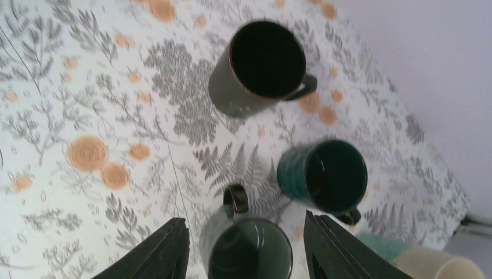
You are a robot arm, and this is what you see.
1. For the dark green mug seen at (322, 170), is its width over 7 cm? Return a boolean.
true
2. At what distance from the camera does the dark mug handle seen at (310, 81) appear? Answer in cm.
approximately 27.8 cm
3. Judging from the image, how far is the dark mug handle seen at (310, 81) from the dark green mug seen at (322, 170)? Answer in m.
approximately 0.144 m
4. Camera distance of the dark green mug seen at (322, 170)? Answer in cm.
approximately 36.3 cm
